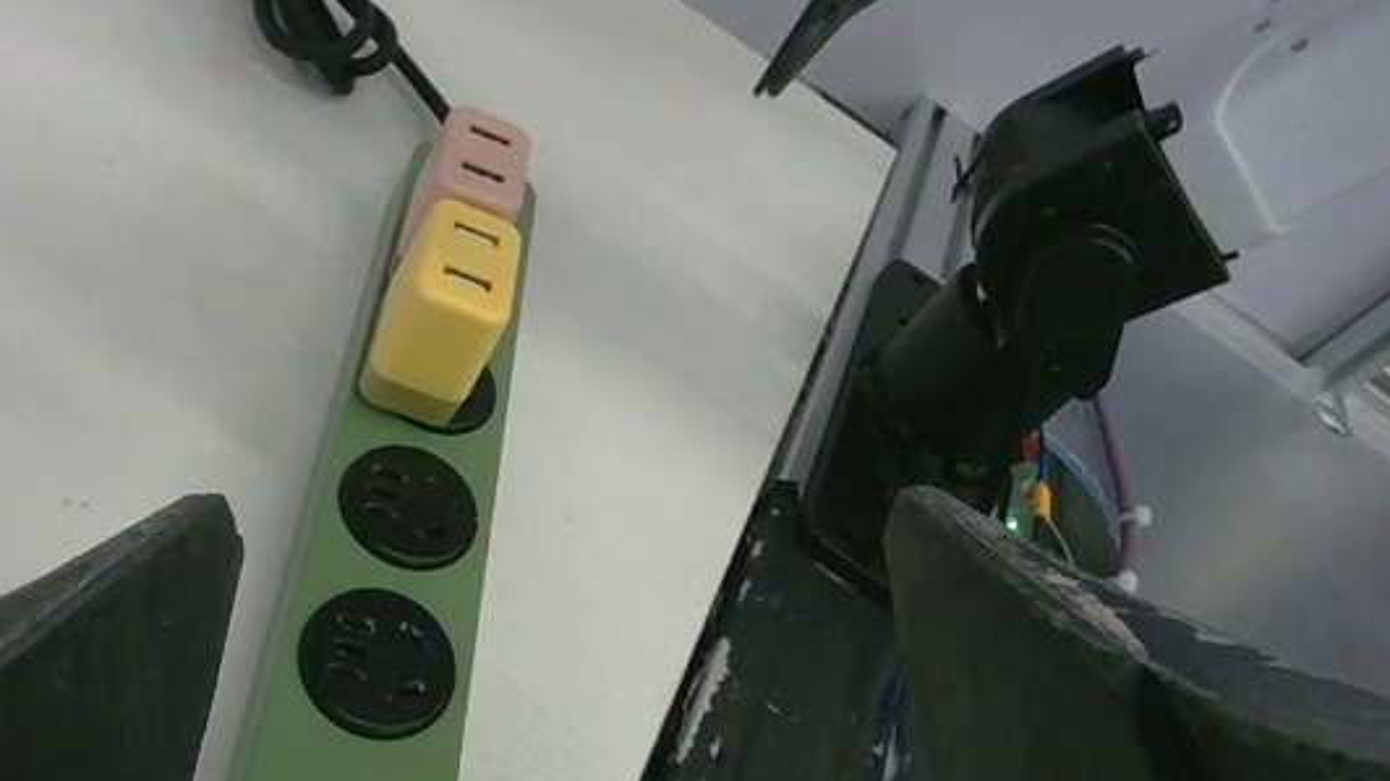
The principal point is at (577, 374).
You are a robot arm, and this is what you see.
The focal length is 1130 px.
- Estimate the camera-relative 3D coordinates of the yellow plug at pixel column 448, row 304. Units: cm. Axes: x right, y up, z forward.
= (-3.1, 1.7, 27.3)
